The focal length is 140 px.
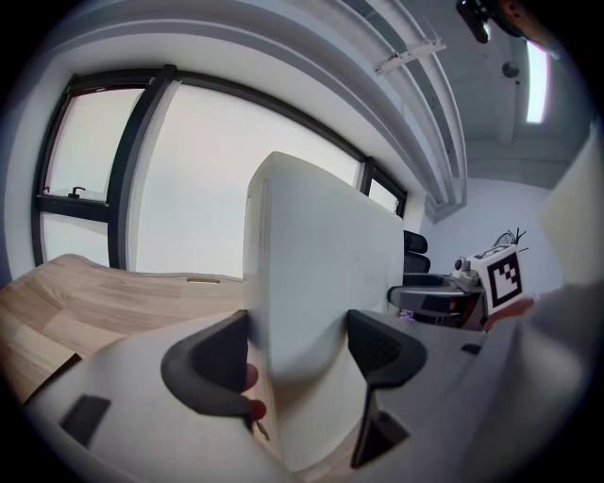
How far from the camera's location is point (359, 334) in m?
0.072

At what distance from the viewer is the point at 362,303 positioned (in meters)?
0.105

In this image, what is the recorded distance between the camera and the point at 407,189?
1509 mm

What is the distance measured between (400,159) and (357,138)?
1.469ft

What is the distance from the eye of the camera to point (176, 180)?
607 millimetres

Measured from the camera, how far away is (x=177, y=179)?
61.2cm

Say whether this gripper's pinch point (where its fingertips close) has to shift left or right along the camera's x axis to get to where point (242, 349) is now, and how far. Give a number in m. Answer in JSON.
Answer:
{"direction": "left", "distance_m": 0.044}

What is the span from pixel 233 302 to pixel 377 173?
1556 millimetres

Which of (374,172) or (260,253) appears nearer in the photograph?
(260,253)

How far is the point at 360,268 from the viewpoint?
0.338ft

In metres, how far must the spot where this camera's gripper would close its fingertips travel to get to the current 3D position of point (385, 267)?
0.080

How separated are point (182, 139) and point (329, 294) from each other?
103.1 centimetres

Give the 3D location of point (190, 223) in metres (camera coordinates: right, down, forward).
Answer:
(-0.634, -0.099, 0.697)

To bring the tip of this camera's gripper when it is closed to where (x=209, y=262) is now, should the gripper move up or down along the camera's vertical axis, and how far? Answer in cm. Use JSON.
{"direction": "down", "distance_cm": 8.6}

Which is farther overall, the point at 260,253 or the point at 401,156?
the point at 401,156

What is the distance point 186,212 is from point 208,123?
0.545 metres

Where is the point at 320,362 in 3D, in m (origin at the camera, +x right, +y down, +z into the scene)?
(0.013, 0.084, 0.080)

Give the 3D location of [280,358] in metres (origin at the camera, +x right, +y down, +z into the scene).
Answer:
(-0.011, 0.067, 0.066)

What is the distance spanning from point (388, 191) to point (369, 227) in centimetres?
174.3

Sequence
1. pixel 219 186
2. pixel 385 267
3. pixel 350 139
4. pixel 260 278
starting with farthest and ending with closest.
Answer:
pixel 350 139
pixel 219 186
pixel 385 267
pixel 260 278

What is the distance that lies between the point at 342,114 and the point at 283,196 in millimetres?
1065

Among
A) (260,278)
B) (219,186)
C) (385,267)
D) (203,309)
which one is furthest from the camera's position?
(219,186)

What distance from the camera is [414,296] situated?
13.3cm

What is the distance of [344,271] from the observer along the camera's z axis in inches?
3.73

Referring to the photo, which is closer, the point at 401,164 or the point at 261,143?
the point at 261,143

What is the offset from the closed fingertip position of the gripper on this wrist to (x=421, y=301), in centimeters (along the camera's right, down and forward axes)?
(12.9, 1.6, 1.7)

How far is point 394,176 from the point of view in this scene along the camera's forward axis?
1345 millimetres
